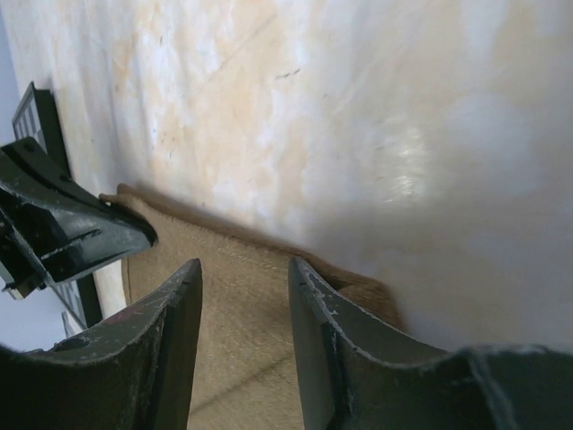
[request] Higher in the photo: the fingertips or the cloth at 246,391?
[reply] the fingertips
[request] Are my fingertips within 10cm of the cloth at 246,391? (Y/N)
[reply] Y
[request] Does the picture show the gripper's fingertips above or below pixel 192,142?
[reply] below
